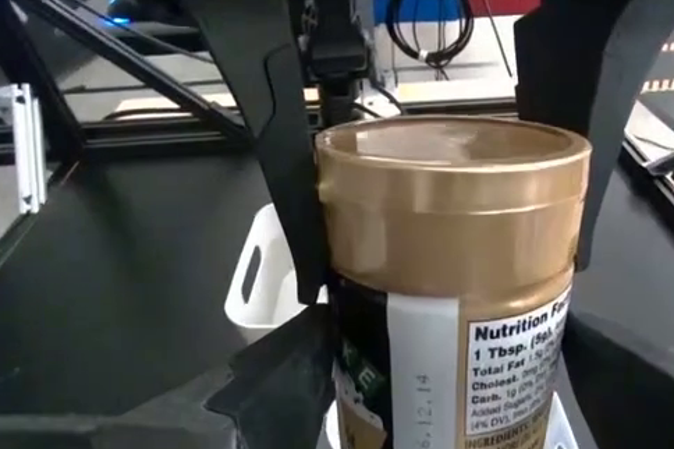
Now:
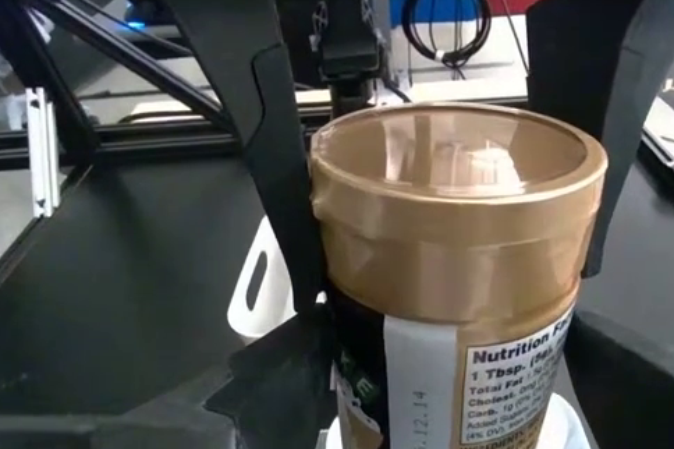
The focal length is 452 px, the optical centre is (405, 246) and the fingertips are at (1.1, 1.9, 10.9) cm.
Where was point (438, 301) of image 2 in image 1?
[440, 275]
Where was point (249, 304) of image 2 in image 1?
[245, 297]
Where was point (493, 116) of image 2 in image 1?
[487, 123]
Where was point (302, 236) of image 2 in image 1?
[307, 223]
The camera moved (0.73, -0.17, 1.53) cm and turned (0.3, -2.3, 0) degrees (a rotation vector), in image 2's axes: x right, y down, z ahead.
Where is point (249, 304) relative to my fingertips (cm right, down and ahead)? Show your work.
In image 1: (245, 297)
Lens distortion: small
Corrected for the turn = (245, 297) rotated by (-0.3, 2.3, 0) degrees = (265, 299)
Shift in x = 265 - 249 = 16 px
Pixels from centre = 265 - 405 = -140 px
Depth = (focal length * move right - pixels from centre * move ahead) / shift = (452 * 0.73 - (-140) * 1.53) / 16 = (329.96 - (-214.2)) / 16 = 544.16 / 16 = 34.0 cm
Right of the camera = (x - centre x) * depth / focal length = (249 - 405) * 34.0 / 452 = -11.7 cm
Down from the camera = (y - centre y) * depth / focal length = (304 - 246) * 34.0 / 452 = 4.4 cm
From the fingertips = (right, down, depth) - fingertips = (-11.7, 4.4, 34.0) - (1.1, 1.9, 10.9) = (-12.8, 2.5, 23.1) cm
Between the fingers? no
